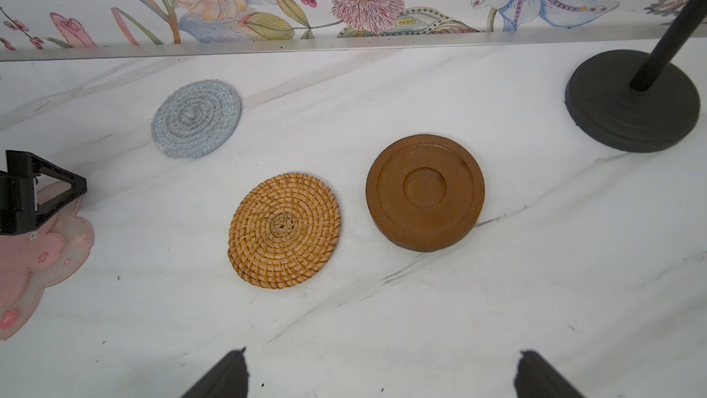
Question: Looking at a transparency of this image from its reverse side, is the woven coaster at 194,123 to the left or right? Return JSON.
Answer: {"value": "right"}

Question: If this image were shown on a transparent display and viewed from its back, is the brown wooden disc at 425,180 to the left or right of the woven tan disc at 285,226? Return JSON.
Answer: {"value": "left"}

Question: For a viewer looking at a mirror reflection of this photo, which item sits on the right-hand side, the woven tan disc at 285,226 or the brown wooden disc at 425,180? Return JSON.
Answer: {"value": "the woven tan disc"}

